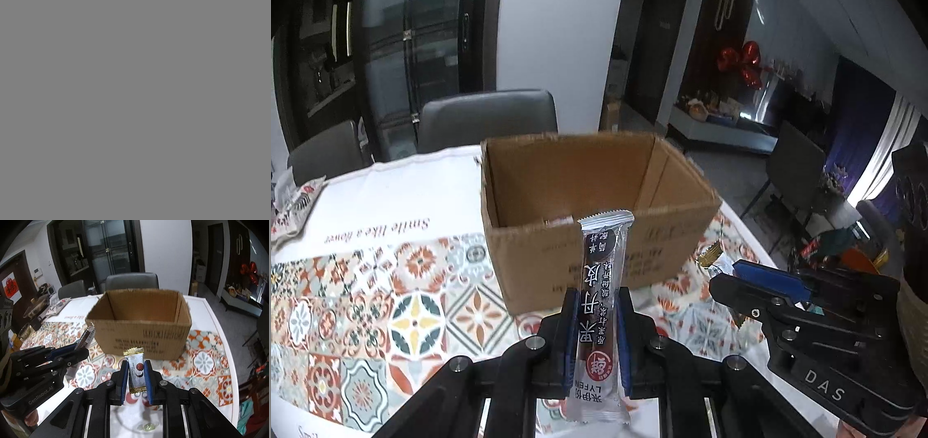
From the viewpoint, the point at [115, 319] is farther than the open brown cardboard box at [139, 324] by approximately 0.204 meters.
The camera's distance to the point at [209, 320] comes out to 0.386 meters.
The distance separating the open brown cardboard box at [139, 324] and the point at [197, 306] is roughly 0.433 meters.
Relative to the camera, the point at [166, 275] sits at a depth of 1.118 meters.
